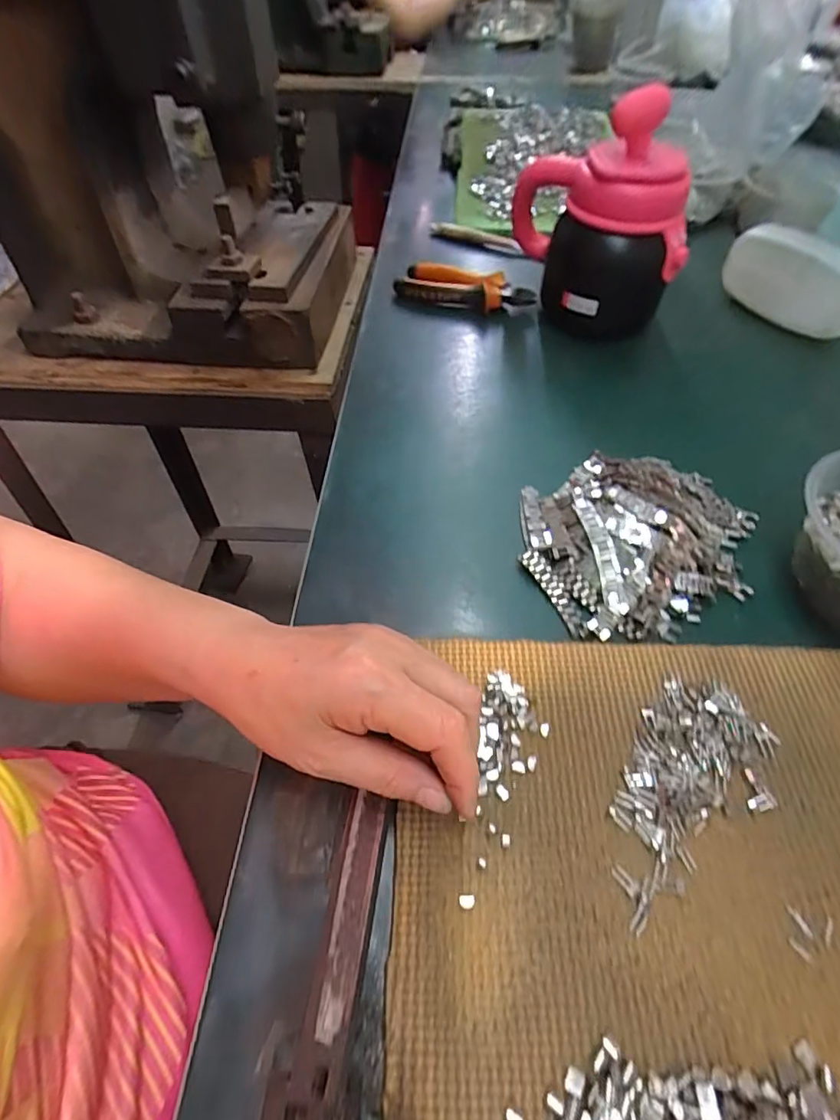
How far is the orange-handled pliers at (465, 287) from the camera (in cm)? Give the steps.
Opposite edges: (394, 280), (536, 299)
Actual size parallel to the image plane ≈ 15.6 cm
Size in pixels = √((536 - 394)² + (299 - 280)²) = 143 px
Focal length ≈ 530 px
Depth = focal length · actual size / size in pixels = 530 · 15.6 / 143 = 57.8 cm
